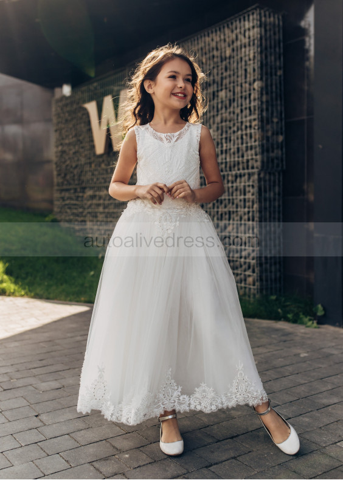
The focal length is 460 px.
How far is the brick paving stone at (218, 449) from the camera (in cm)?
229.5
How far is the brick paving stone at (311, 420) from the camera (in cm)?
263.1
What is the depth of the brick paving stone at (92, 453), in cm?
227.0
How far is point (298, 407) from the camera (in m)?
2.803
